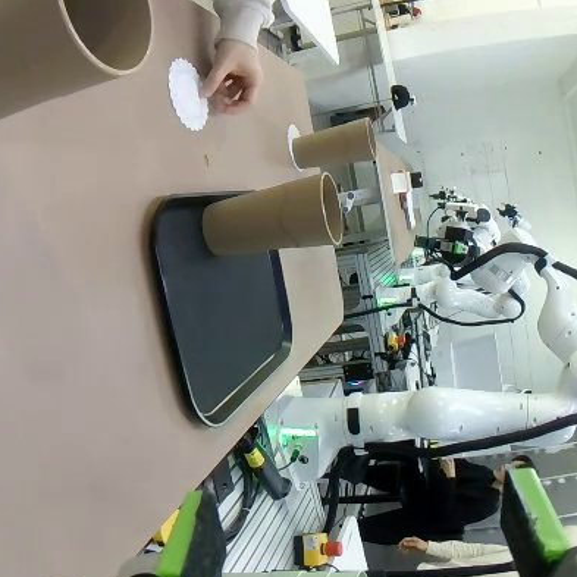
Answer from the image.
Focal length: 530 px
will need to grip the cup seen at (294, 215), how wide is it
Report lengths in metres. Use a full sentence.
The physical width of the cup seen at (294, 215) comes out to 0.071 meters.
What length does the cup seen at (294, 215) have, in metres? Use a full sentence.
The estimated length of the cup seen at (294, 215) is 0.165 meters.
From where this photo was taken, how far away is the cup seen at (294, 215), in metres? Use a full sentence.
The photo places the cup seen at (294, 215) at a depth of 0.580 meters.
